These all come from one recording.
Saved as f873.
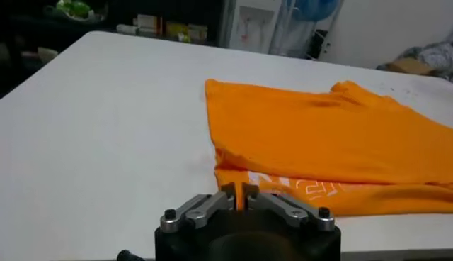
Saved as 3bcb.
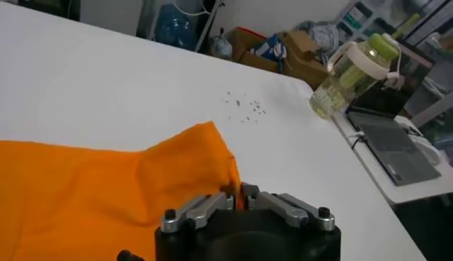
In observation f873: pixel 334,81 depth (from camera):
25.0 inches
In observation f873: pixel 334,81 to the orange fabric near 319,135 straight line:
11.7 inches
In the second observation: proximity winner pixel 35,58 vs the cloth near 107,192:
the cloth near 107,192
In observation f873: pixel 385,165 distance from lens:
14.5 inches
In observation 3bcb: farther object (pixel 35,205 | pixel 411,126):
pixel 411,126
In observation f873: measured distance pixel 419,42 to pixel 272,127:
102.0 inches
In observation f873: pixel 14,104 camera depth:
13.4 inches
